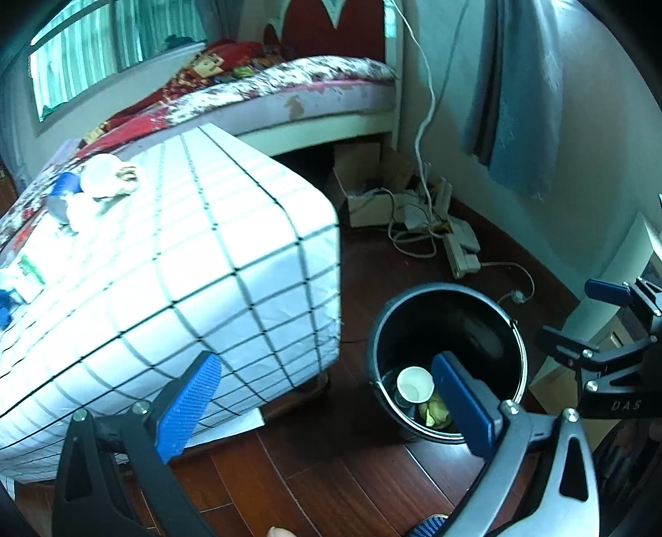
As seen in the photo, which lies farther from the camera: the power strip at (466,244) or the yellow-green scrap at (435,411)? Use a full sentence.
Between the power strip at (466,244) and the yellow-green scrap at (435,411), the more distant from the lens is the power strip.
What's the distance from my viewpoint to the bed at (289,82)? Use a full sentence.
The distance from the camera to the bed at (289,82) comes out to 22.3 inches.
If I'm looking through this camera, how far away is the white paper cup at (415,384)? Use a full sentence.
In camera coordinates, the white paper cup at (415,384) has a depth of 16.3 inches.
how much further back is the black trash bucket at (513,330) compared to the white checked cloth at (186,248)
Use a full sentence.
The black trash bucket at (513,330) is farther from the camera than the white checked cloth at (186,248) by 5.7 inches.
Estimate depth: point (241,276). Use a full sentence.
From the lens, point (241,276) is about 6.1 inches away.
